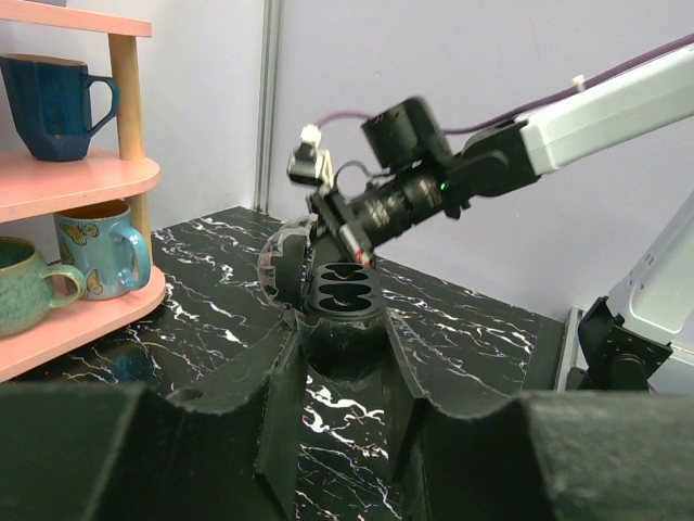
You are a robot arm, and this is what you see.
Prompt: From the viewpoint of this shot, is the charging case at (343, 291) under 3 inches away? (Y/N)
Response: N

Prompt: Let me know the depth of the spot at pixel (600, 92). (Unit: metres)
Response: Approximately 0.356 metres.

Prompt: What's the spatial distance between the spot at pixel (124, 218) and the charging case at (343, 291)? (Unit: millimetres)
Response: I get 481 millimetres.

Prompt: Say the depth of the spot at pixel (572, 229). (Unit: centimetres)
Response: 73.8 centimetres.

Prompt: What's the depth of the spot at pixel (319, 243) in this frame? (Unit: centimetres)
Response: About 42.9 centimetres.

